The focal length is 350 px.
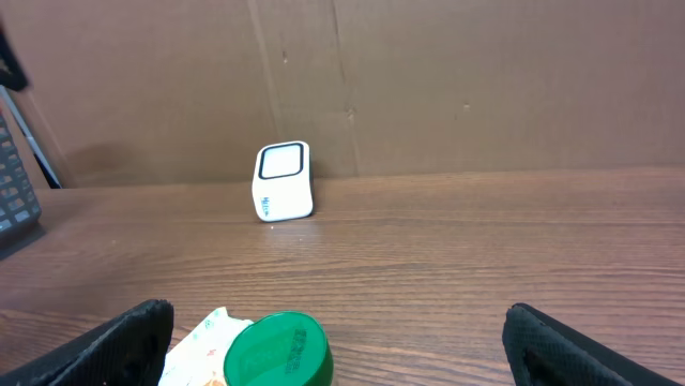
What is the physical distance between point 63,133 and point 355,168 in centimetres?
73.2

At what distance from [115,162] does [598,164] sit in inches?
38.88

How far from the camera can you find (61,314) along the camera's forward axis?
41.5 cm

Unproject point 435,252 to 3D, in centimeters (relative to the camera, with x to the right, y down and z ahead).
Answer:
(11.4, 7.3, 41.2)

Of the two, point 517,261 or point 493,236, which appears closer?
point 517,261

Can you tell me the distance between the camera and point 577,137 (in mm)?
527

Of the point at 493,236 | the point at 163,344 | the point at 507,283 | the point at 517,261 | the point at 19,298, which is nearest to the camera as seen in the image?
the point at 163,344

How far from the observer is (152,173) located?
0.809 m

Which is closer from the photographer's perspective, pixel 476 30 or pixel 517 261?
pixel 517 261

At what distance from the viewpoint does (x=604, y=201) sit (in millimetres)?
455

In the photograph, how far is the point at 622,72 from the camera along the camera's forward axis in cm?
47.5

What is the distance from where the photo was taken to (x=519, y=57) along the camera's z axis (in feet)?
1.642

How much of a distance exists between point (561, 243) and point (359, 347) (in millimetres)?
261

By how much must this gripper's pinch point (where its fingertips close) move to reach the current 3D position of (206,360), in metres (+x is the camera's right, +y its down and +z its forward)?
(-0.113, 0.109, 0.199)

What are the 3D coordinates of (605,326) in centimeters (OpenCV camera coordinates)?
(22.3, 11.3, 28.8)

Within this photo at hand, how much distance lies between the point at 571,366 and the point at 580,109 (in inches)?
22.09

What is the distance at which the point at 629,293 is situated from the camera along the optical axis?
31.4cm

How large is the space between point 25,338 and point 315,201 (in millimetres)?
401

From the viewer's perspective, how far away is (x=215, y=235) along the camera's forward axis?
1.755 ft

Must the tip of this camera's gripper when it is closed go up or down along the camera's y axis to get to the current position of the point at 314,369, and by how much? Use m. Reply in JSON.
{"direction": "down", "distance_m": 0.068}

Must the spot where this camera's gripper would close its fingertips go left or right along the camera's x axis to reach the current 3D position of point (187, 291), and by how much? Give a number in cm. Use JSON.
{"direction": "left", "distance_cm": 18.4}

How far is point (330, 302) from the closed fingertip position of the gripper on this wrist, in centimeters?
28.2

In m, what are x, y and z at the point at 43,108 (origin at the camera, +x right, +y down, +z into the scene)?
(-0.705, -0.196, 0.818)

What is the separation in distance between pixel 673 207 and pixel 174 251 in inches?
25.91

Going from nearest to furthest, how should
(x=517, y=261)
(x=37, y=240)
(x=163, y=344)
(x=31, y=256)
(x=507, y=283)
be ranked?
(x=163, y=344), (x=507, y=283), (x=517, y=261), (x=31, y=256), (x=37, y=240)

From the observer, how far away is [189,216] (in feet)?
2.021

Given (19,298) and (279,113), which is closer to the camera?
(19,298)
